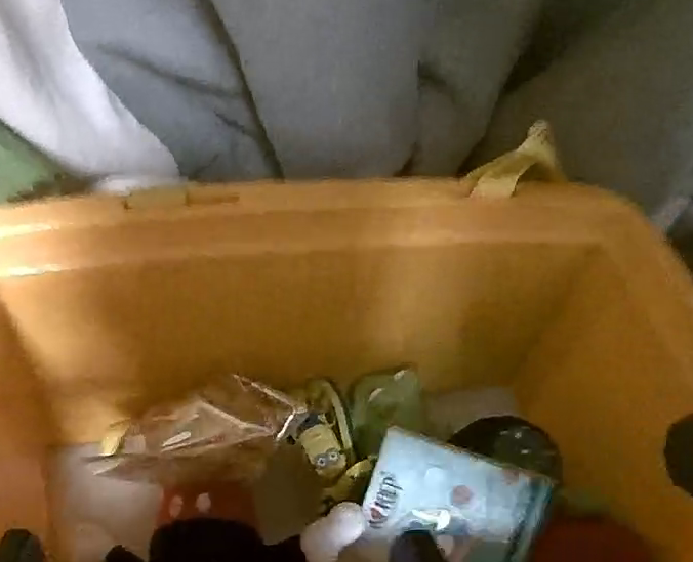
What's the range from the camera to the point at (633, 268)? Answer: 264 mm
Between the point at (97, 252) and the point at (117, 538), what's the distance? Answer: 125 mm
How much distance lies between the point at (85, 435) and the point at (28, 251), point to point? Answer: 112 mm
